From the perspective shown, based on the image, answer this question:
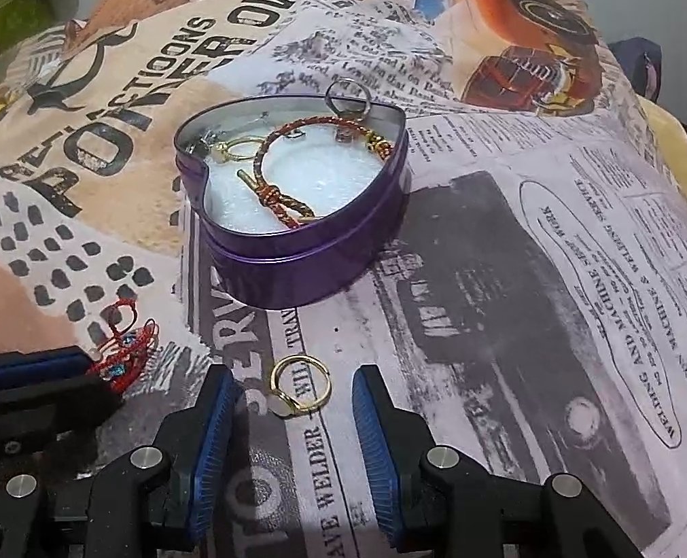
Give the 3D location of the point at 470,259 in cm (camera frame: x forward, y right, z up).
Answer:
(15.5, 4.9, 0.7)

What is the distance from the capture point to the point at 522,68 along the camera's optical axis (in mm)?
279

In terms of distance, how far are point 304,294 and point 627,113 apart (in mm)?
331

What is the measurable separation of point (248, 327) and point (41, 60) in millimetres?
1004

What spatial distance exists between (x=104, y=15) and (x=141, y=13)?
8.9 cm

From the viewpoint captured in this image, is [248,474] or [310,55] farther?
[310,55]

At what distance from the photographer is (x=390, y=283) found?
14.9cm

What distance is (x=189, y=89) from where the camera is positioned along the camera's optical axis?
0.664 feet

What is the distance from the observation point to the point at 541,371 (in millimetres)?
125

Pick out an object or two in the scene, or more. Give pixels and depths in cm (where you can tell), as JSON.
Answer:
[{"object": "purple heart-shaped tin", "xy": [302, 265], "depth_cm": 13.2}, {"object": "blanket", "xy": [539, 262], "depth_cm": 15.4}, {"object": "loose gold ring", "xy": [279, 378]}, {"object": "red beaded bracelet", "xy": [128, 346]}]

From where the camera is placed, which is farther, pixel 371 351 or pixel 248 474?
pixel 371 351

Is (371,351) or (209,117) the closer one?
(371,351)

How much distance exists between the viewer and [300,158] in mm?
161

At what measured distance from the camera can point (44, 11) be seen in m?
1.07

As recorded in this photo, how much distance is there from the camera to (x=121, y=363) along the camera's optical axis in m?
0.12

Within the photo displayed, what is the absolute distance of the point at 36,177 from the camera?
0.17m

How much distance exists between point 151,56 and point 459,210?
9.51 inches

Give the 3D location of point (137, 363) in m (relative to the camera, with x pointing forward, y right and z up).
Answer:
(0.126, -0.068, -0.028)
